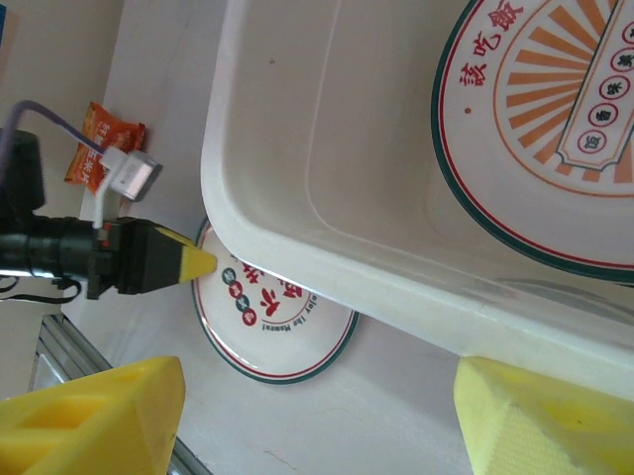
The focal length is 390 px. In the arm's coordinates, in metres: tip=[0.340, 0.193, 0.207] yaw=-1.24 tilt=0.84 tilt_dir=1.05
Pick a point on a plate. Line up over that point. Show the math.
Plate: at (533, 98)
Going straight down, the gripper lands at: (498, 321)
Gap right in the picture ≈ 0.034 m
Gap up in the picture ≈ 0.118 m
Picture right, in the arm's axes = (cos(yaw), sin(yaw)) = (cos(-1.24), sin(-1.24)) = (0.325, -0.946)
Picture up, in the arm's axes = (-sin(yaw), cos(yaw)) = (0.946, 0.325)
Move = gap right · picture right + gap up · picture up = 0.034 · (0.325, -0.946) + 0.118 · (0.946, 0.325) = (0.123, 0.006) m
Goal = tip + move = (0.340, 0.193) + (0.123, 0.006) = (0.463, 0.199) m
Length of the move = √(0.123² + 0.006²) = 0.123 m
Lined up before moving (within 0.02 m)? 0.123 ≥ 0.02, so no
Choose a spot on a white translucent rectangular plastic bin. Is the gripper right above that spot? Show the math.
White translucent rectangular plastic bin: at (327, 193)
Going straight down, the gripper lands at: (498, 321)
Gap right in the picture ≈ -0.049 m
Gap up in the picture ≈ 0.067 m
Picture right, in the arm's axes = (cos(yaw), sin(yaw)) = (cos(-1.24), sin(-1.24)) = (0.325, -0.946)
Picture up, in the arm's axes = (-sin(yaw), cos(yaw)) = (0.946, 0.325)
Move = gap right · picture right + gap up · picture up = -0.049 · (0.325, -0.946) + 0.067 · (0.946, 0.325) = (0.047, 0.068) m
Goal = tip + move = (0.340, 0.193) + (0.047, 0.068) = (0.387, 0.261) m
Length of the move = √(0.047² + 0.068²) = 0.083 m
Lined up (within 0.02 m)? 0.083 ≥ 0.02, so no
